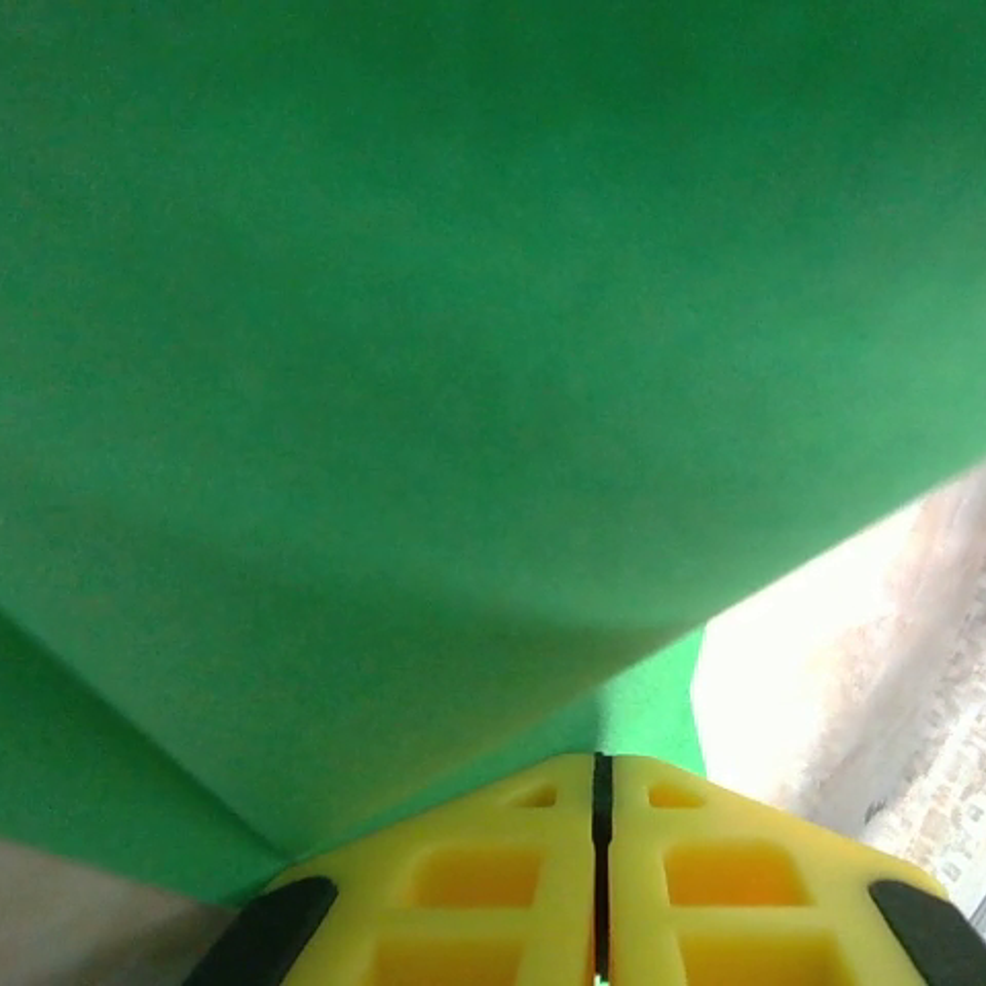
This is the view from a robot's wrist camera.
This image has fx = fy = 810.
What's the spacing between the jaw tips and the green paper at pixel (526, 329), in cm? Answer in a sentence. The green paper at pixel (526, 329) sits 5.6 centimeters from the gripper's fingertips.
